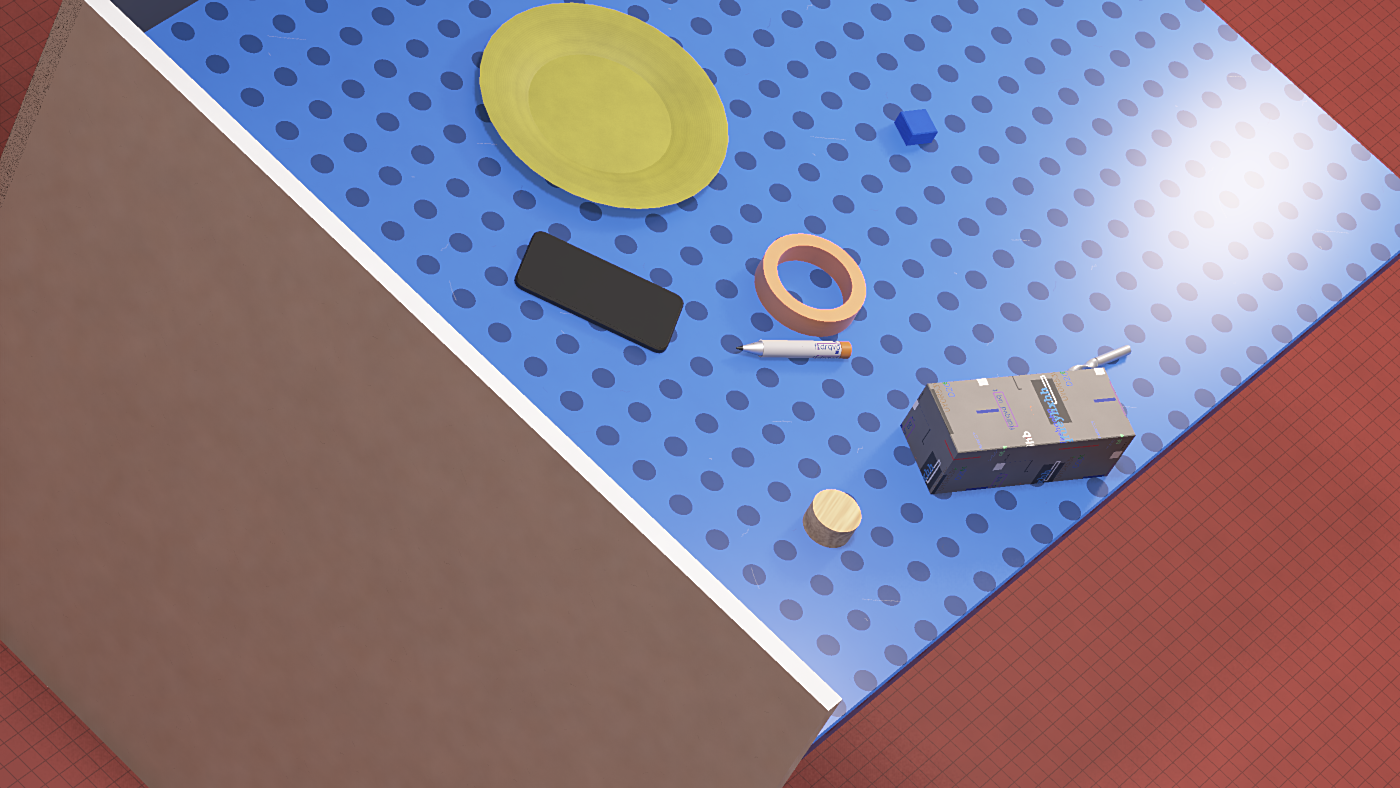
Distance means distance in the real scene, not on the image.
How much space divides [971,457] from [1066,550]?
1012mm

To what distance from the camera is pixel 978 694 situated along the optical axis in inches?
213.52

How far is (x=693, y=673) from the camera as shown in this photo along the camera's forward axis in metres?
4.362

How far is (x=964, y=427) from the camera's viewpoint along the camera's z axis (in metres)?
4.607

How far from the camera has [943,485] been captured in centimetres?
462.9

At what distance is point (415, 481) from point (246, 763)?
496 mm

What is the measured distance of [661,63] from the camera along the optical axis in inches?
190.17

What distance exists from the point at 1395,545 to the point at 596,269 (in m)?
1.476

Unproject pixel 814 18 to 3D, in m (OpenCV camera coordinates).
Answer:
(0.113, -0.371, 4.959)

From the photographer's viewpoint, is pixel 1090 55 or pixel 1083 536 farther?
pixel 1083 536

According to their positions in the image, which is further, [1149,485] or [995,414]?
[1149,485]

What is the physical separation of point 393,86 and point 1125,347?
29.43 inches

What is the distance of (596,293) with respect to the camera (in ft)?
15.180

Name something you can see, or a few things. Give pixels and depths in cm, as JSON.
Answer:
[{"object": "phone", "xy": [599, 292], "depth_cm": 462.9}]

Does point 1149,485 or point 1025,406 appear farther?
point 1149,485

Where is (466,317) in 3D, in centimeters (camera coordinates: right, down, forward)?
(-21.2, -7.0, 456.4)

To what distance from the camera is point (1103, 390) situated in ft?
15.413

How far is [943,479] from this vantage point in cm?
461.9
